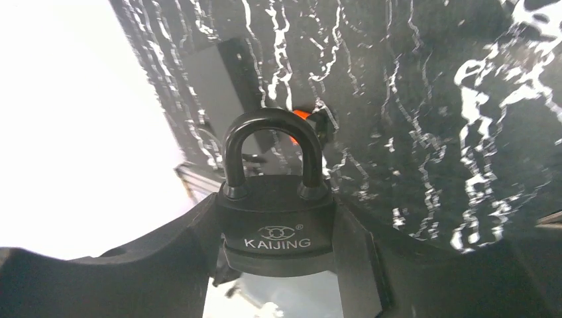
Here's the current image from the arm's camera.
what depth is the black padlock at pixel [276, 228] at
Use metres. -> 0.132 metres.
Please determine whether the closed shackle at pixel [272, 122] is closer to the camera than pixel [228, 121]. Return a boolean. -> True
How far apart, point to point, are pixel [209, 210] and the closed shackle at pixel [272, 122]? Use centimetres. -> Roughly 4.4 centimetres in a straight line.
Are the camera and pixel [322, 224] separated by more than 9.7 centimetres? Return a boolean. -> True
